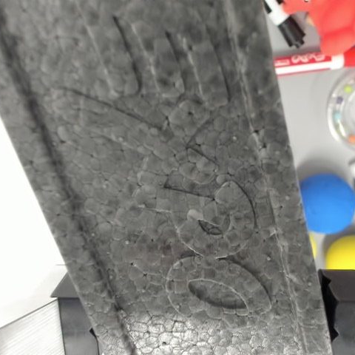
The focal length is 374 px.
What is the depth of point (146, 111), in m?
0.068
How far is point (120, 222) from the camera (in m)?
0.077
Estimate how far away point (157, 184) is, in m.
0.073
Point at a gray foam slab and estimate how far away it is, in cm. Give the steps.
Pixel: (169, 170)
Opposite edges: (38, 200), (291, 149)
Apparent size = √((291 − 38)² + (200 − 149)²) = 258 px
Real size ≈ 4.9 cm
Distance = focal length × real size / apparent size = 374 × 4.9 / 258 = 7.1 cm
